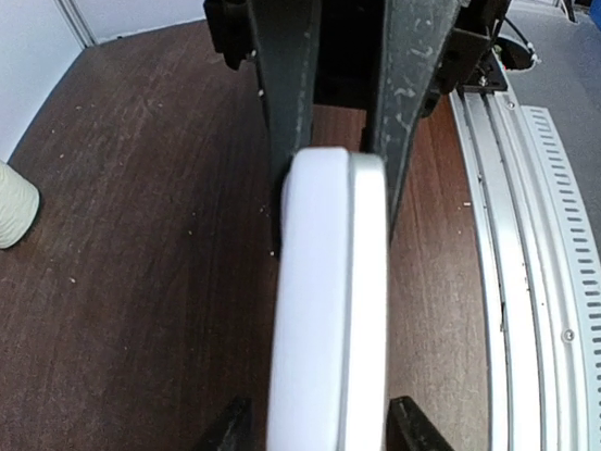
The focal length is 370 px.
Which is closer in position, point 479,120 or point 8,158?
point 479,120

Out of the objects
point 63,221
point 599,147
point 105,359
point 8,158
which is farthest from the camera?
point 8,158

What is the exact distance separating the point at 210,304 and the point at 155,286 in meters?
0.06

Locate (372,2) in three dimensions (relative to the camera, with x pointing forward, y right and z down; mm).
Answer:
(96, 21, -68)

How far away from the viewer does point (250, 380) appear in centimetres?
27.4

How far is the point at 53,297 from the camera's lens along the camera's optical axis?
0.34 m

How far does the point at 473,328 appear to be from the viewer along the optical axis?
10.44 inches

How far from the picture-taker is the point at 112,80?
0.54 meters

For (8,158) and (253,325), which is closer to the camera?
(253,325)

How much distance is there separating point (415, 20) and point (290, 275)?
74 millimetres

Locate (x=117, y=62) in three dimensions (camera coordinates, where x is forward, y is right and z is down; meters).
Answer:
(0.576, -0.341, -0.299)

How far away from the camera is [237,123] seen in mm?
425

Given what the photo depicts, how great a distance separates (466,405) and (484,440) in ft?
0.11

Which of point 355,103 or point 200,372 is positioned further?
point 200,372

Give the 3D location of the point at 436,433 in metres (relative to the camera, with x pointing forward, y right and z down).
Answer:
(0.070, 0.030, 0.047)

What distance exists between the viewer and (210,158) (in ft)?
1.32

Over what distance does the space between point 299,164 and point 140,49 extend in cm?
66.7

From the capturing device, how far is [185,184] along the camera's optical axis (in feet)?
1.27

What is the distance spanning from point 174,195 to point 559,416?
1.391ft

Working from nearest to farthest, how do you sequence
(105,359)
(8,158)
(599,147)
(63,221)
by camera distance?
(105,359)
(599,147)
(63,221)
(8,158)

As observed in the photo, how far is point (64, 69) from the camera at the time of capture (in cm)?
63.8

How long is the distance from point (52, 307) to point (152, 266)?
13.8 cm

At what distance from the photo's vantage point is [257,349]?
28.7cm
